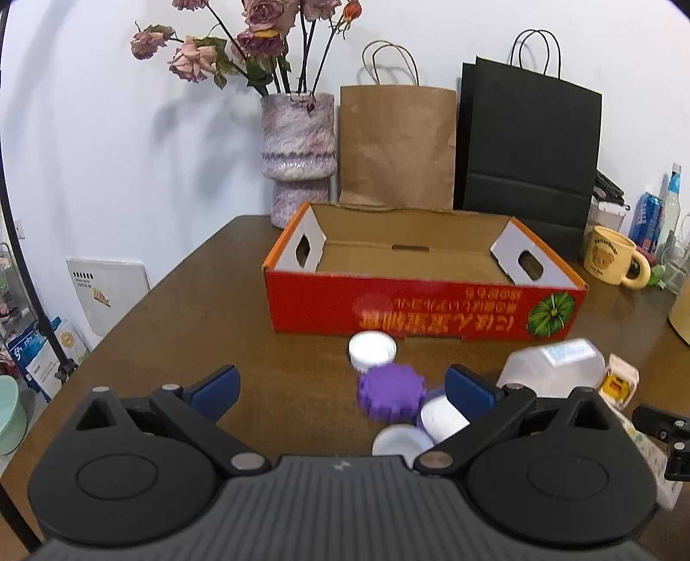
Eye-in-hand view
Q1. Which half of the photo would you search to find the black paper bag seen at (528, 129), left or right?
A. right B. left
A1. A. right

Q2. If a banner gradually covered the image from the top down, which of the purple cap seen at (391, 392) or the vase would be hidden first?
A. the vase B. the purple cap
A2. A. the vase

